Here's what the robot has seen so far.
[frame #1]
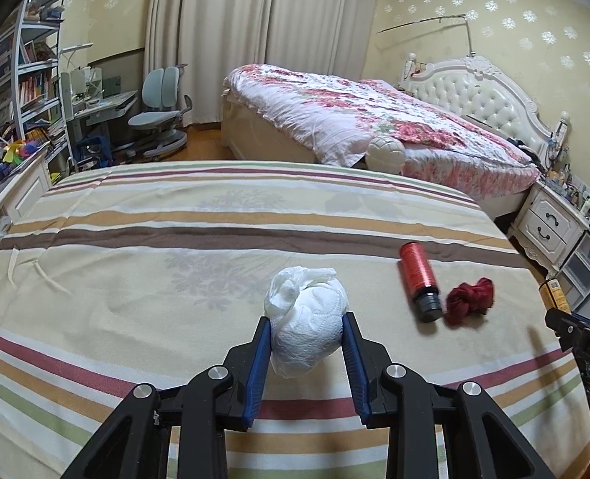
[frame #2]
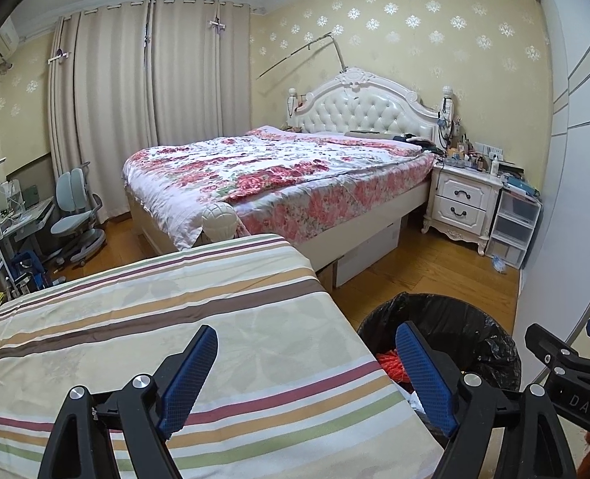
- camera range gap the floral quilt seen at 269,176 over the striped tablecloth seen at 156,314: 54.6 centimeters.
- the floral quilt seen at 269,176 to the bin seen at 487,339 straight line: 75.6 centimeters.
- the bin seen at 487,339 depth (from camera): 31.4 centimeters.
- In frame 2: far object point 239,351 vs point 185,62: Point 185,62.
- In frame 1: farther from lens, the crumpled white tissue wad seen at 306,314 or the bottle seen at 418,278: The bottle.
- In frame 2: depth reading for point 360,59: 203.9 centimeters.
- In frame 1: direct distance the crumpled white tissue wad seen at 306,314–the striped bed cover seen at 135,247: 17.8 centimeters.
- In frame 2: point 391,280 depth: 133.2 centimeters.
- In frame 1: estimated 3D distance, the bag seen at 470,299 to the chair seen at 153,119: 221.7 centimeters.
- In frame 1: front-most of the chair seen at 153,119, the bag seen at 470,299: The bag.
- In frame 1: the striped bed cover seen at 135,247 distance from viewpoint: 20.1 centimeters.
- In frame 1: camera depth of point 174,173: 31.7 centimeters.
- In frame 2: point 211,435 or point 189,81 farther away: Point 189,81.
